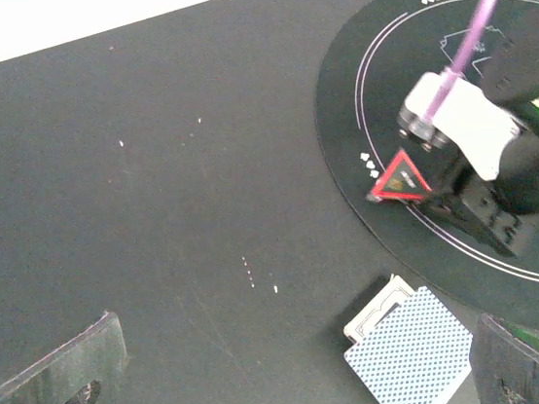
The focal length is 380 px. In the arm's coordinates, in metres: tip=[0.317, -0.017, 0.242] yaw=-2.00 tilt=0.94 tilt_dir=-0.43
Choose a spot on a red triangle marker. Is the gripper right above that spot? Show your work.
Red triangle marker: at (403, 182)
Where the gripper would land: (295, 387)
Gap right in the picture: about 0.095 m
Gap up in the picture: about 0.168 m
Picture right, in the arm's axes = (cos(yaw), sin(yaw)) = (cos(-2.00), sin(-2.00)) = (-0.416, -0.909)
Picture up, in the arm's axes = (-sin(yaw), cos(yaw)) = (0.909, -0.416)
Move = gap right * picture right + gap up * picture up = 0.095 * (-0.416, -0.909) + 0.168 * (0.909, -0.416) = (0.113, -0.156) m
Goal = tip + move = (0.317, -0.017) + (0.113, -0.156) = (0.430, -0.173) m
Distance to move = sqrt(0.113^2 + (-0.156)^2) = 0.193 m
Lined up (within 0.02 m)? 0.193 >= 0.02, so no
